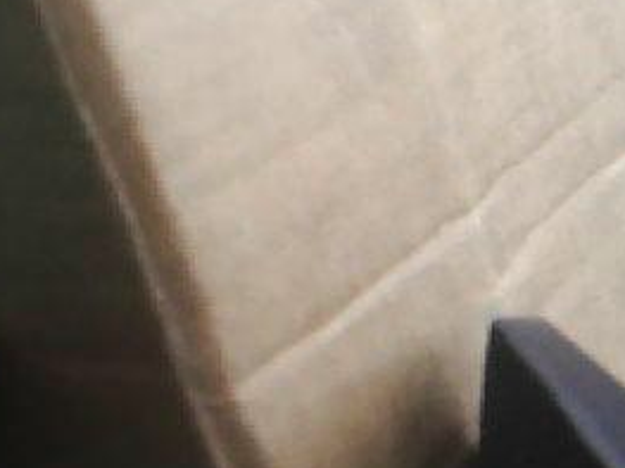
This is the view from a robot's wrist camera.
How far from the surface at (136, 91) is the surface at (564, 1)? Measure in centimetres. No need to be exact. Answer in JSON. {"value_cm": 8}
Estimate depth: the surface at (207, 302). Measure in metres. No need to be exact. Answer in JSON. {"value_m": 0.10}
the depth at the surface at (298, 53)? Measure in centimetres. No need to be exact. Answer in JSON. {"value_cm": 11}
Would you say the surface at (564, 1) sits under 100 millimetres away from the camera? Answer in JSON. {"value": false}
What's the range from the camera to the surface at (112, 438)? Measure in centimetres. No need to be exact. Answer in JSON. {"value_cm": 11}
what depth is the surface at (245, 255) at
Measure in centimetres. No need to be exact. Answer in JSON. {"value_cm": 10}
